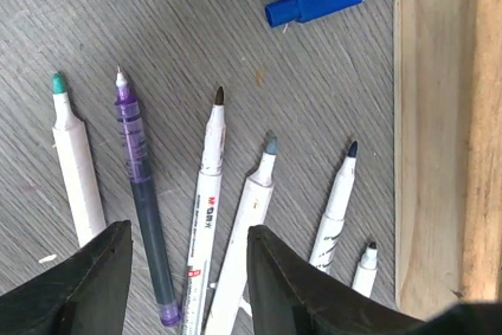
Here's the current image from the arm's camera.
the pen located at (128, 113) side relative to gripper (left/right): left
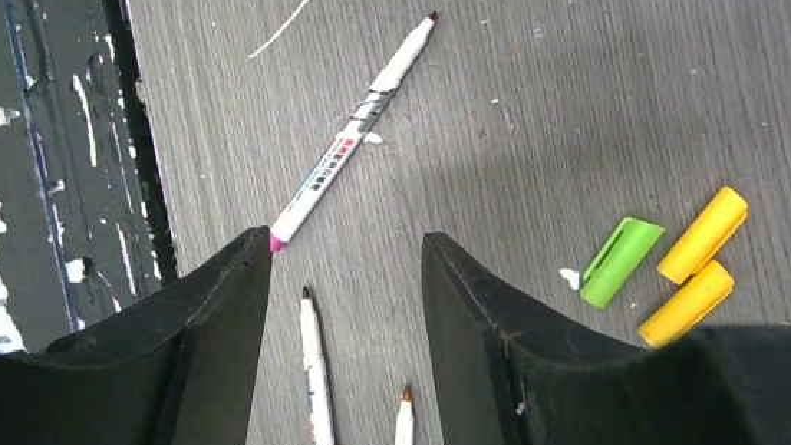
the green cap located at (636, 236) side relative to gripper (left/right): right
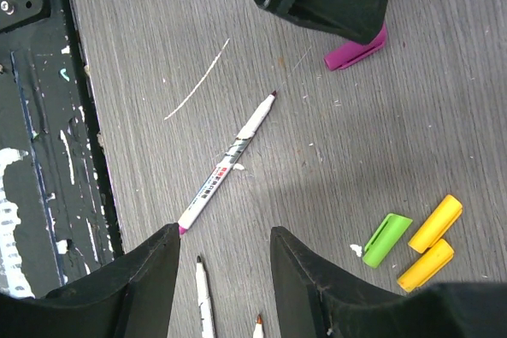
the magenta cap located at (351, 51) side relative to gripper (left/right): right
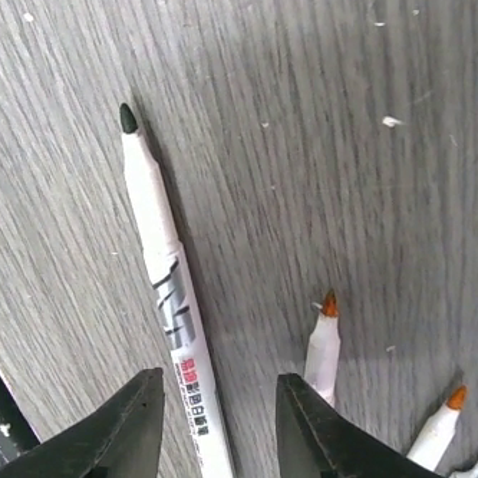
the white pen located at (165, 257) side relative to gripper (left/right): left
